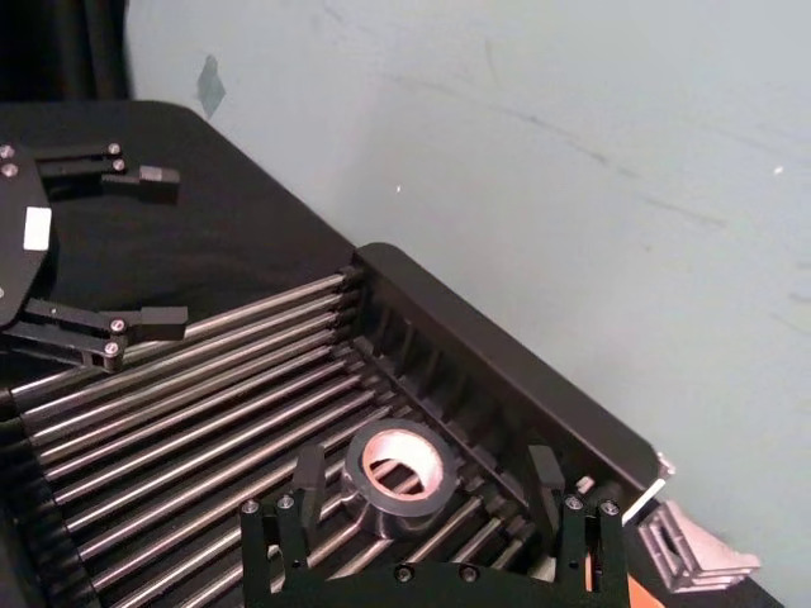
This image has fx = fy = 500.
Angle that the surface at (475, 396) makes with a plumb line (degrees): 6°
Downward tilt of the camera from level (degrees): 37°
